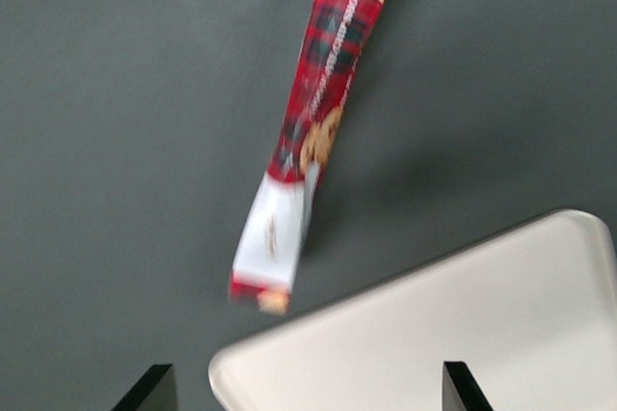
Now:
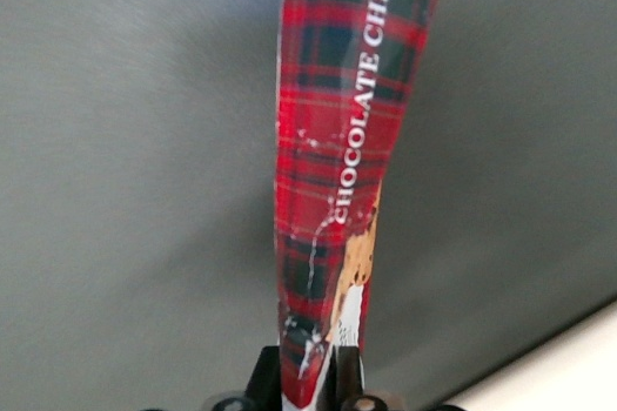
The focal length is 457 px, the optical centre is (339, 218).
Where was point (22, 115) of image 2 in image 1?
[156, 43]
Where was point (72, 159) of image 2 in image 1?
[173, 72]
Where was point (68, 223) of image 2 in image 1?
[160, 109]
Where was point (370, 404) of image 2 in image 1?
on the gripper
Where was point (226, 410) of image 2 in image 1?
on the gripper
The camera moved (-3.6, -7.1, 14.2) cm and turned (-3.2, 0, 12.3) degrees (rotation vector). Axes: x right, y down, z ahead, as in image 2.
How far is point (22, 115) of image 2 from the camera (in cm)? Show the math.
In image 1: (156, 43)
Lens distortion: small
Corrected for the turn = (156, 43) rotated by (3.2, 0, -12.3) degrees = (116, 58)
Shift in x = 116 - 22 = 94 px
Pixels from centre = 116 - 339 = -223 px
Depth = (focal length * move right - pixels from centre * move ahead) / shift = (457 * (-3.6) - (-223) * 14.2) / 94 = (-1645.2 - (-3166.6)) / 94 = 1521.4 / 94 = 16.2 cm
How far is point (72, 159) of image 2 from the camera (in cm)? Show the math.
In image 1: (173, 72)
Lens distortion: small
Corrected for the turn = (173, 72) rotated by (3.2, 0, -12.3) degrees = (140, 83)
Shift in y = 83 - 159 = -76 px
Pixels from centre = 83 - 218 = -135 px
Depth = (focal length * move down - pixels from centre * move ahead) / shift = (457 * (-7.1) - (-135) * 14.2) / (-76) = (-3244.7 - (-1917)) / (-76) = -1327.7 / (-76) = 17.5 cm
